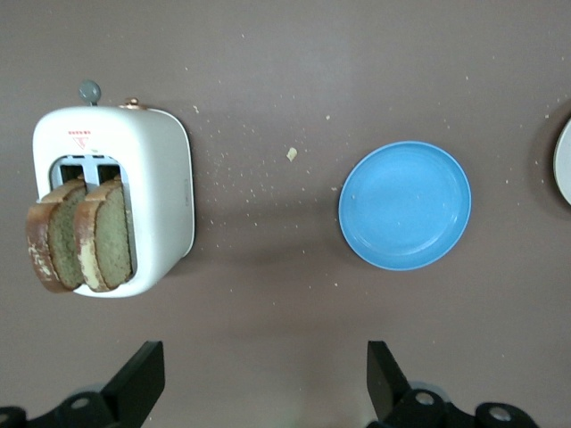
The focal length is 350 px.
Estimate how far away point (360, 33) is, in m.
0.480
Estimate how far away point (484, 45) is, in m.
0.481
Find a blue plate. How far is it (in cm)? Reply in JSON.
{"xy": [405, 202], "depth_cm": 53.5}
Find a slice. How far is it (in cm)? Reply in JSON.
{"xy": [52, 250], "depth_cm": 32.8}
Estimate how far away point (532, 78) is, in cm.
49.1
